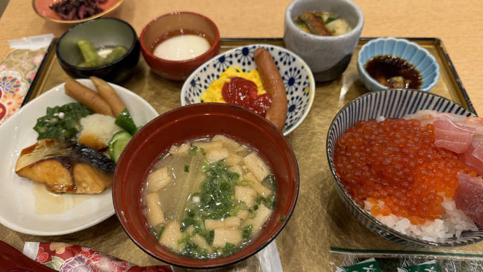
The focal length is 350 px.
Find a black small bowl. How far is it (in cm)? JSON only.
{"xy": [99, 40], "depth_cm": 35.2}
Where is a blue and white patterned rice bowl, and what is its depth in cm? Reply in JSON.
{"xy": [246, 63], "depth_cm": 33.6}
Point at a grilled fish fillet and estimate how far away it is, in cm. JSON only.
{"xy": [66, 167], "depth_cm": 24.1}
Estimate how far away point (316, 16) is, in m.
0.330
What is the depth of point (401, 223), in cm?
20.5
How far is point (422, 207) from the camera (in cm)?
20.6
